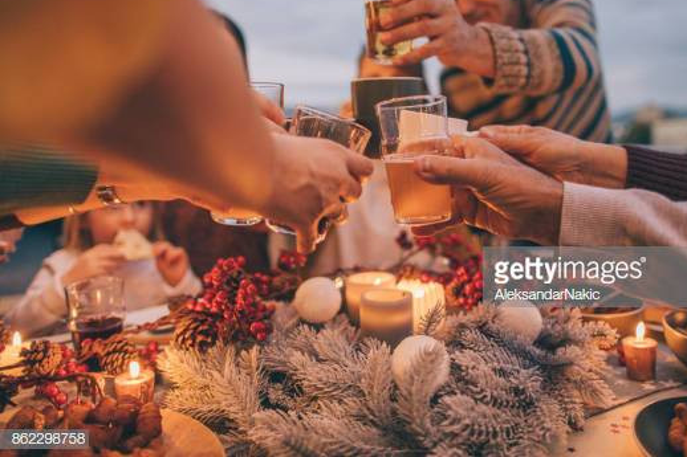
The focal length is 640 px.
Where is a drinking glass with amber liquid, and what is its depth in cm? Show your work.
Position in the image: (403, 151)
Edges: (410, 97), (419, 223)
Size in pixels = √((419 − 410)² + (223 − 97)²) = 126 px
Actual size ≈ 12.8 cm
Distance from the camera = focal length × actual size / size in pixels = 640 × 12.8 / 126 = 65.0 cm
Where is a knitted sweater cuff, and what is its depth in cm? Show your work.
Position in the image: (508, 58)
Edges: (500, 25), (515, 90)
Size in pixels = √((515 − 500)² + (90 − 25)²) = 67 px
Actual size ≈ 10.4 cm
Distance from the camera = focal length × actual size / size in pixels = 640 × 10.4 / 67 = 99.3 cm
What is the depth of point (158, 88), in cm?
34.1
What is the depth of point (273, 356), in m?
0.58
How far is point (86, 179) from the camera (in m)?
0.61
